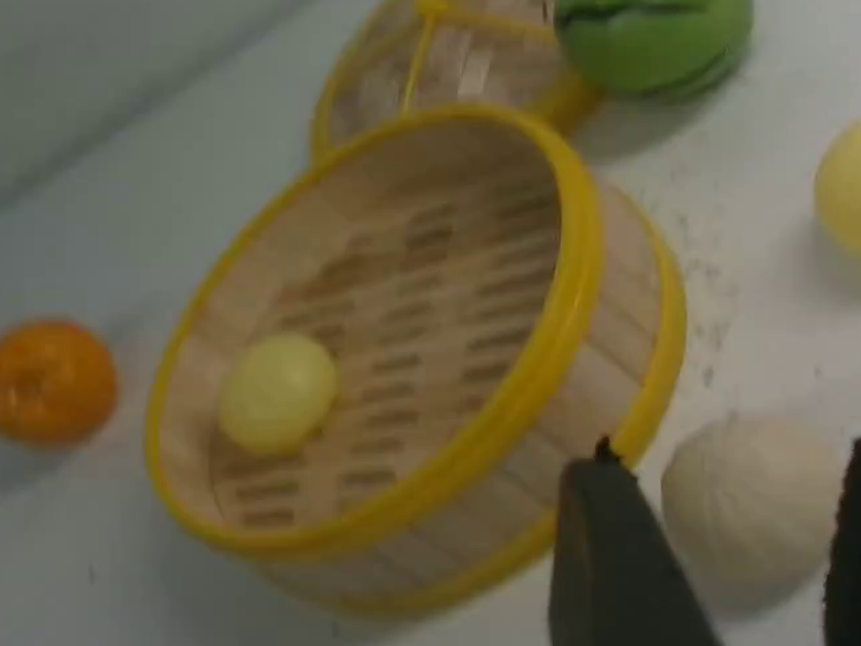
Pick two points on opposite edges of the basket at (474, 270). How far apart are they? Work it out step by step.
Actual size ≈ 18.7 cm
Edges: (233, 553), (597, 184)
Apparent size = √((597 - 233)² + (553 - 184)²) = 518 px
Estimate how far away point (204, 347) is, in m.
0.558
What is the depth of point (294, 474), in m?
0.490
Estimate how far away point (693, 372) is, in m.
0.417
